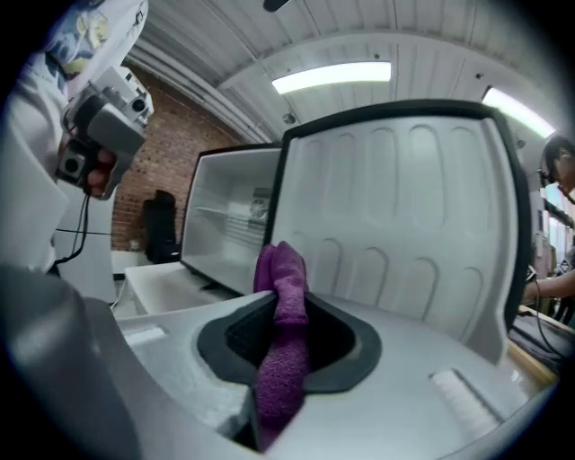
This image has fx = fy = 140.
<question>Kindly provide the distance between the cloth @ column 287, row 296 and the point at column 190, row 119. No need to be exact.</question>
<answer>Roughly 228 centimeters</answer>
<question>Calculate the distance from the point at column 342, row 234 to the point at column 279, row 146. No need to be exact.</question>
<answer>Roughly 28 centimeters</answer>
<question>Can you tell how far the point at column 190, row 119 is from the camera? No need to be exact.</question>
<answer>Roughly 126 centimeters</answer>
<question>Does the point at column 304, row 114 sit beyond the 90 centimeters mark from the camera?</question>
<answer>Yes</answer>
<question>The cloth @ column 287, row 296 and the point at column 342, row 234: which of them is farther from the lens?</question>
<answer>The point at column 342, row 234</answer>
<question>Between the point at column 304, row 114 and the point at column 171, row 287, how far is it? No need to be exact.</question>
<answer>Roughly 246 centimeters</answer>
